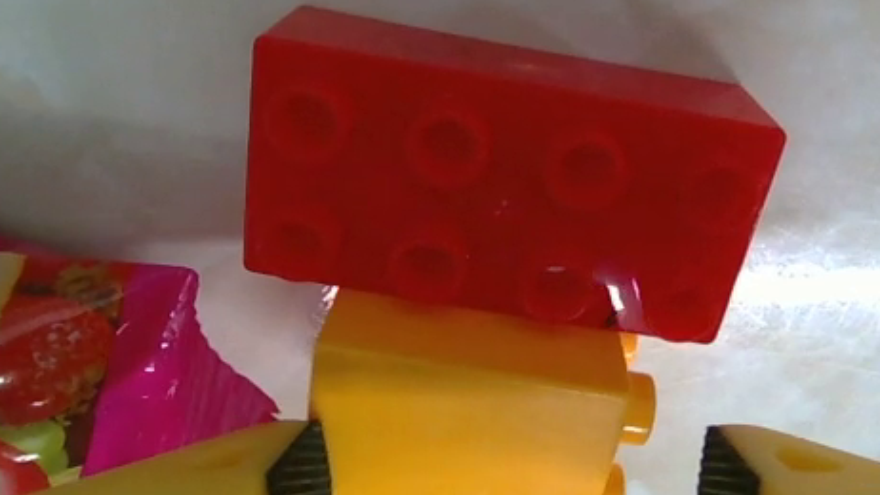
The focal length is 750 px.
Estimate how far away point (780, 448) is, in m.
0.082
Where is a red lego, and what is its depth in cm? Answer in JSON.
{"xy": [437, 168], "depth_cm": 9.0}
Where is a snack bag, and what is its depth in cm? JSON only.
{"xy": [60, 368], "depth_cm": 9.5}
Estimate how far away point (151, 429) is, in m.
0.099
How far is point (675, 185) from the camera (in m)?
0.093
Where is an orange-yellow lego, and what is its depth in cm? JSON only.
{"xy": [475, 425], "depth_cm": 9.1}
